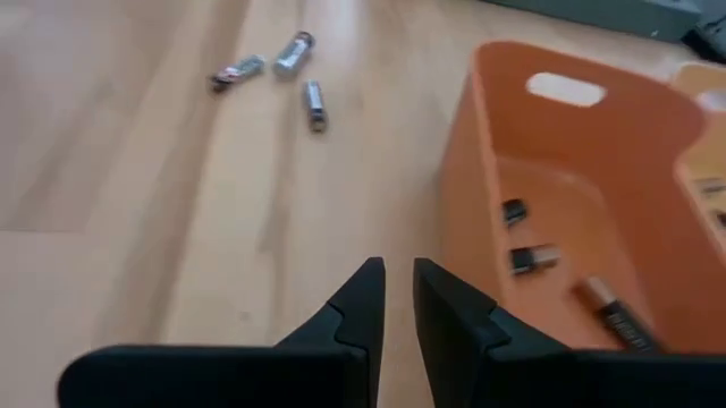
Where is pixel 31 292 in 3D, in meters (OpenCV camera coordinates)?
(-0.138, 0.036, 0.150)

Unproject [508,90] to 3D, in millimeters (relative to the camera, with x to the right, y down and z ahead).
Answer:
(86, -69, 218)

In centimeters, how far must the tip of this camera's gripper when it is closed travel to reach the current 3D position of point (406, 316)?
7.9

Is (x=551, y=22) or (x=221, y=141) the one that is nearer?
(x=221, y=141)

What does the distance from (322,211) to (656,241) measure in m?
0.19

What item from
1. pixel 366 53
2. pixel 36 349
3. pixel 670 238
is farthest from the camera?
pixel 366 53

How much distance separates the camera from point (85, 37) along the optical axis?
0.25 meters

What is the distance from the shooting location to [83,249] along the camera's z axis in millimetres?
165

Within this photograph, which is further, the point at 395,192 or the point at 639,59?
the point at 639,59

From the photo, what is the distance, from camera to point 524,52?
0.668ft

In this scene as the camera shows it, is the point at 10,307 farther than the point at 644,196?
No

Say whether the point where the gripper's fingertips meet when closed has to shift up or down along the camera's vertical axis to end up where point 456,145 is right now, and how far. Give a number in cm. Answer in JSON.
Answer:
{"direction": "up", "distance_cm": 5.0}

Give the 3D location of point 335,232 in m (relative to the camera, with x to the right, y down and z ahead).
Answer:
(-0.016, 0.014, 0.198)

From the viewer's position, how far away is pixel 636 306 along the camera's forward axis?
204 millimetres

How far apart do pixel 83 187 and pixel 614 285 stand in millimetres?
294

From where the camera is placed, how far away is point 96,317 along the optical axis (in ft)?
0.49

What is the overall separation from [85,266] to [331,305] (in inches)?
5.75

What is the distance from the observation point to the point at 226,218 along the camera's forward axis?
0.19 meters

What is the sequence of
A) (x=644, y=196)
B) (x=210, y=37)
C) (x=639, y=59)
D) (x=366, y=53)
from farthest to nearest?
(x=639, y=59), (x=366, y=53), (x=210, y=37), (x=644, y=196)

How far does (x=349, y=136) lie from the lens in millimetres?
245

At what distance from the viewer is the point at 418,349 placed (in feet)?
0.56

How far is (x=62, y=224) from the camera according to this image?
0.17 metres

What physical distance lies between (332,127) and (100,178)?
13.5cm

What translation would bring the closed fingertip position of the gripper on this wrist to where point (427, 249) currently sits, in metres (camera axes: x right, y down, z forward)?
(0.024, 0.006, 0.095)

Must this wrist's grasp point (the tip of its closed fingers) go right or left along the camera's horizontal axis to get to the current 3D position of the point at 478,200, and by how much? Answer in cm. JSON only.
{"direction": "right", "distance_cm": 3.3}

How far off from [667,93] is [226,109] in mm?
263
